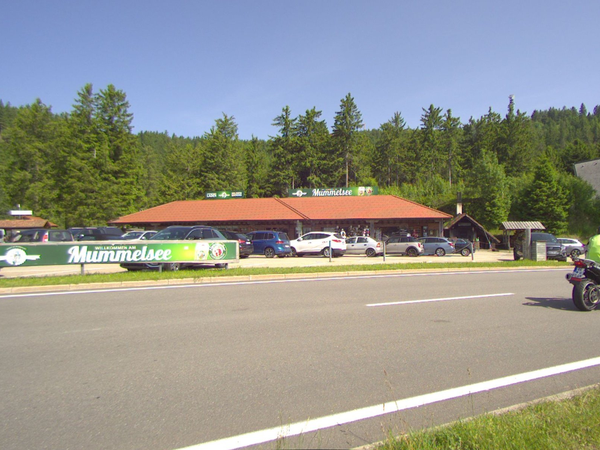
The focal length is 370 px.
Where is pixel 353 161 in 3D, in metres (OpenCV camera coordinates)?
(11.58, -13.04, 78.13)

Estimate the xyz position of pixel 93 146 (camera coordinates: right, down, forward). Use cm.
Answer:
(-2638, -962, 4883)

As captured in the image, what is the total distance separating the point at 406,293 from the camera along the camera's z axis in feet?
26.1

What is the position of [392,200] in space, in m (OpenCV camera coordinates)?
(10.48, -2.60, 41.19)

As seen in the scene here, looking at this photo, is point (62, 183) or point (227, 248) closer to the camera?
point (227, 248)

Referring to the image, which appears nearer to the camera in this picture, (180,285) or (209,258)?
(180,285)

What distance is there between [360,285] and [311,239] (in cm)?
1534

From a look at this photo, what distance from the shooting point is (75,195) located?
46.4m

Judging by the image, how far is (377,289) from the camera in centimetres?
829

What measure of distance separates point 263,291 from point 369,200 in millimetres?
35700

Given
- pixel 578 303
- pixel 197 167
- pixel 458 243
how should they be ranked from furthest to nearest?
1. pixel 197 167
2. pixel 458 243
3. pixel 578 303

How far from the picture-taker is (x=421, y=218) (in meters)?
39.3

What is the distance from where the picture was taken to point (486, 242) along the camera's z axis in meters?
38.0

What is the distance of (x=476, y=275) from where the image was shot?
1121 centimetres

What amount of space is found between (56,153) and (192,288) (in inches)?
2136

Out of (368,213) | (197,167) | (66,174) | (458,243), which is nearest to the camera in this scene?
(458,243)

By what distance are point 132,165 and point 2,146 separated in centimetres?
1596

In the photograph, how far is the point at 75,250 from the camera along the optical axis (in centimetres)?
931

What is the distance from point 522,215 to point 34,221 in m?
55.3

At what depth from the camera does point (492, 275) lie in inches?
445

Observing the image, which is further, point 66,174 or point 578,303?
point 66,174

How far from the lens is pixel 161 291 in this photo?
8056 millimetres

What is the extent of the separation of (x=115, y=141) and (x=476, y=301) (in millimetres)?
51940
